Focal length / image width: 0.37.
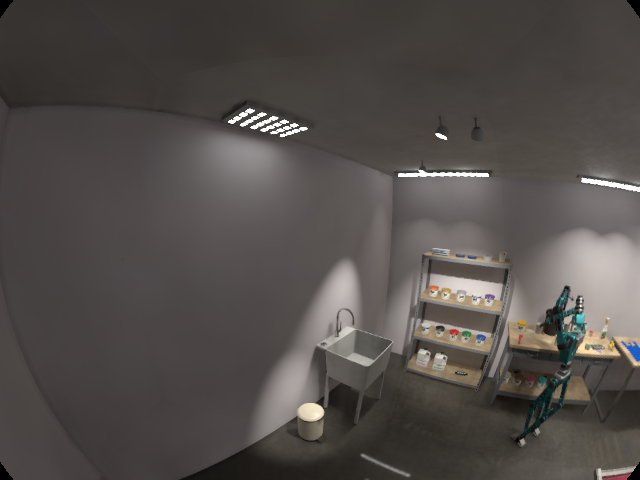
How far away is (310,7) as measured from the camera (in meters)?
0.41

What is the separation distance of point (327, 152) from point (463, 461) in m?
3.23

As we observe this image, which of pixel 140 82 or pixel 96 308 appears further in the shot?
pixel 96 308

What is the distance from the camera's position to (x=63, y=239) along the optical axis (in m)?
0.63

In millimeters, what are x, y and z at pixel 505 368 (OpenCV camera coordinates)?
(2072, 1435, 1759)

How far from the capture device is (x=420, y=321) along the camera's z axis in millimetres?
3044

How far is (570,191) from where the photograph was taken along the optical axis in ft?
5.21

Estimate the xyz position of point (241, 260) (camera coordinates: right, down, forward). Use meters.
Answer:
(-0.516, 0.135, 1.479)

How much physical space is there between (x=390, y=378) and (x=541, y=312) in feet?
7.22

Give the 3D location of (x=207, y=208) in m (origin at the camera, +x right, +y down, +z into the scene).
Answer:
(-0.661, -0.185, 1.262)

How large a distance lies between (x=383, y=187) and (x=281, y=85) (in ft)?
7.67

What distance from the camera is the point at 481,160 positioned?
172.1cm

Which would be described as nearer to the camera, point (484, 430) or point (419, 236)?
point (484, 430)

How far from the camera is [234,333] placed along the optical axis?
1.46 metres

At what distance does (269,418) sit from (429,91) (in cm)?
270.0

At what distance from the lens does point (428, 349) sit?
2.96 m

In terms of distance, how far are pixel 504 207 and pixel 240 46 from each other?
9.909 ft

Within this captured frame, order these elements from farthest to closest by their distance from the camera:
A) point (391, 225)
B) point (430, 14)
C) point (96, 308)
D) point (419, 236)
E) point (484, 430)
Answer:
point (391, 225), point (419, 236), point (484, 430), point (96, 308), point (430, 14)

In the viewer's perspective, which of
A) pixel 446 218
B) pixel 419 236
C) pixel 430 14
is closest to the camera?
pixel 430 14

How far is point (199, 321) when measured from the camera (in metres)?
1.26

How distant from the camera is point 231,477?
1.14 m

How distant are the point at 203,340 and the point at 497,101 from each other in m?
2.09

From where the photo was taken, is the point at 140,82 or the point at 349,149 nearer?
the point at 140,82
